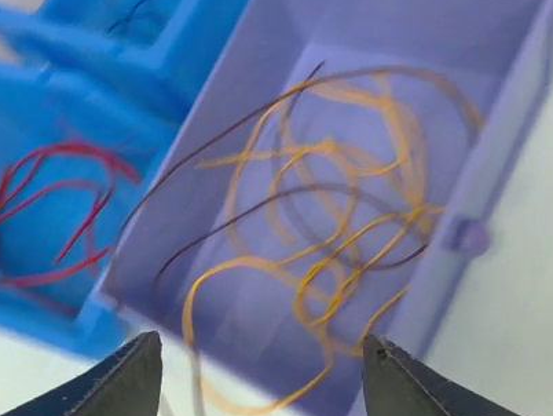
Do you know how far the fingertips are from the lilac bin @ [506, 128], in m? -> I'd put it at 0.182 m.
